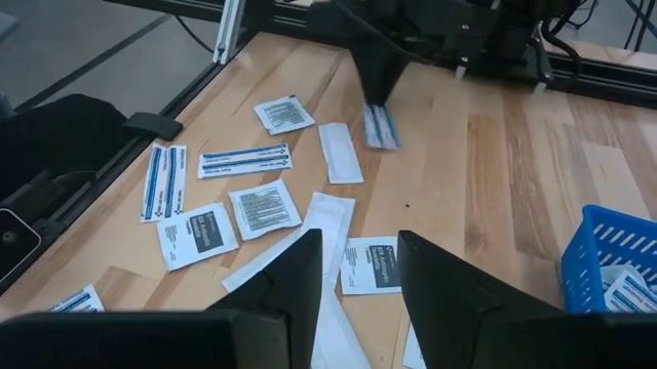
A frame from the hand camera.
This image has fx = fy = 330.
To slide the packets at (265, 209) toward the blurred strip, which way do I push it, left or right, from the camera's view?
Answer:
Right
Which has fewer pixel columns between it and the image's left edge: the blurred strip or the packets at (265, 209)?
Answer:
The packets
